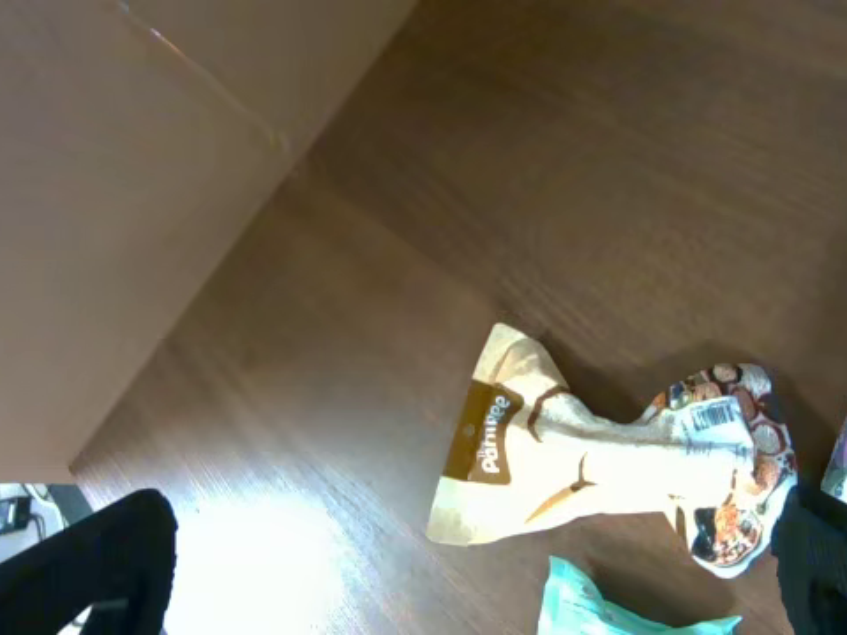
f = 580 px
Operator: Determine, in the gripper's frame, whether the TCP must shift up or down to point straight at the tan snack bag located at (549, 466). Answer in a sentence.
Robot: Go down.
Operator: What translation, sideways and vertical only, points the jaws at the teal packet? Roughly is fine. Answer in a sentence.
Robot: Shift 2 inches right and 9 inches down.
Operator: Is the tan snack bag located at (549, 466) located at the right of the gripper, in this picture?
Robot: yes
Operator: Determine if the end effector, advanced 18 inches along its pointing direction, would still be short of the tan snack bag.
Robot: no
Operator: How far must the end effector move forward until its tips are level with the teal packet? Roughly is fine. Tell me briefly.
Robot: Around 6 inches forward.
